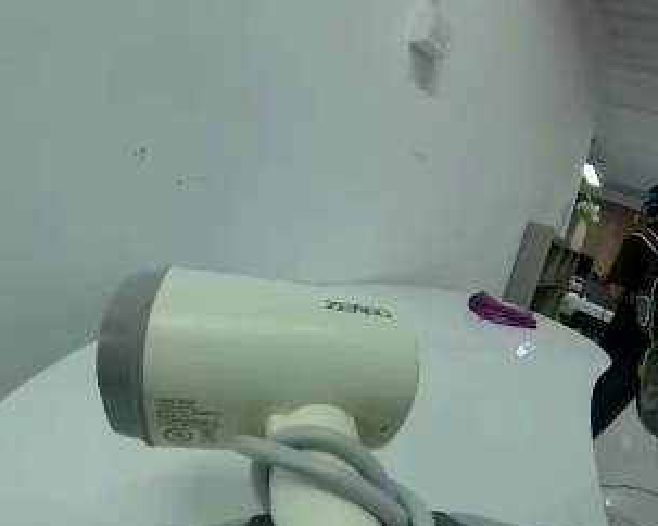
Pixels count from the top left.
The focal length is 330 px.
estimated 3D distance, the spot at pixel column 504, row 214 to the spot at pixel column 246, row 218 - 1.09 meters.
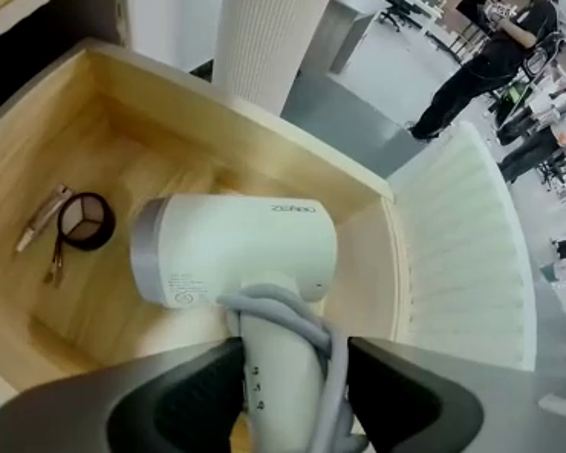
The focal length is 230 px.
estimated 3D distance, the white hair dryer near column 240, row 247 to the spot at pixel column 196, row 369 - 0.06 meters.
